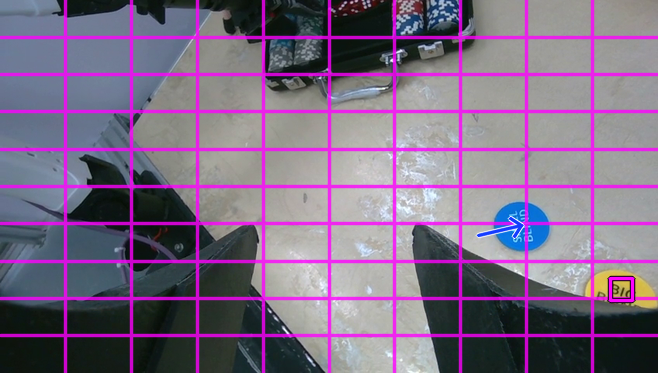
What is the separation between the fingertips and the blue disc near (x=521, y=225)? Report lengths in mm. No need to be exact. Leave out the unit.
270
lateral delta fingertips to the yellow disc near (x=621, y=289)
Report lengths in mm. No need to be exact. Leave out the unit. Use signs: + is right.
254
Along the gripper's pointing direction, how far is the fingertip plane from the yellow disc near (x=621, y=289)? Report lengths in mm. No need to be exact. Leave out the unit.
55
